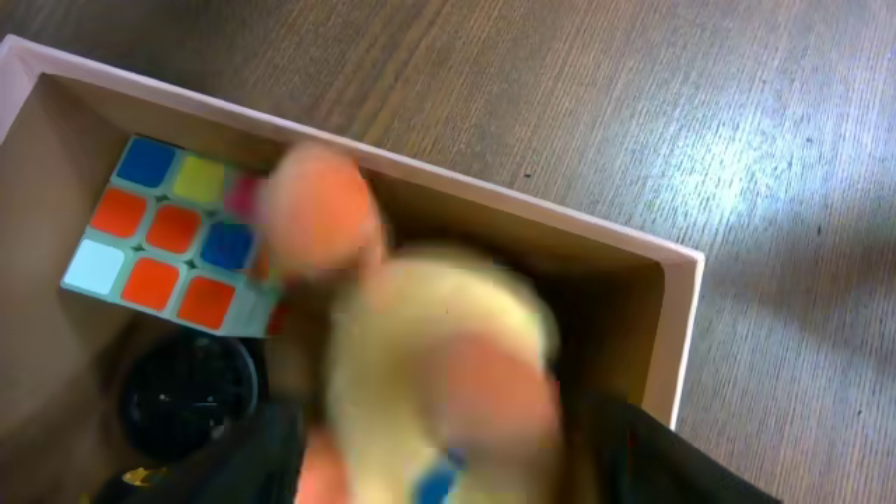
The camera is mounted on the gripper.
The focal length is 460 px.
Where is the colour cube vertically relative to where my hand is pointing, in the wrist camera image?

Up 0.7 centimeters.

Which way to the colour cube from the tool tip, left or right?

Left.

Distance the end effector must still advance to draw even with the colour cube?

6.2 centimeters.

